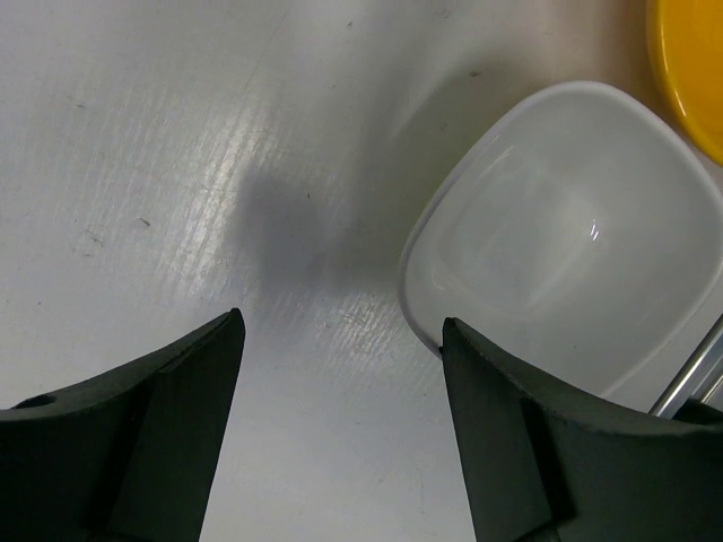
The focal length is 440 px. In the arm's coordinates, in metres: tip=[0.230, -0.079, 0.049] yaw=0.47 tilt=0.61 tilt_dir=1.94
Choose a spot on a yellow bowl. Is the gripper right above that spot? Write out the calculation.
Yellow bowl: at (691, 57)
Spot straight below the gripper: (340, 290)
Offset right in the picture ≈ 0.124 m
Offset up in the picture ≈ 0.091 m
Picture right, in the arm's axes = (cos(yaw), sin(yaw)) = (cos(0.47), sin(0.47)) = (0.892, 0.453)
Picture up, in the arm's axes = (-sin(yaw), cos(yaw)) = (-0.453, 0.892)
Move = offset right × picture right + offset up × picture up = 0.124 × (0.892, 0.453) + 0.091 × (-0.453, 0.892) = (0.069, 0.137) m
New position = tip + move = (0.230, -0.079) + (0.069, 0.137) = (0.299, 0.058) m
Distance to move = √(0.069² + 0.137²) = 0.153 m
Lined up (within 0.02 m)? 0.153 ≥ 0.02, so no
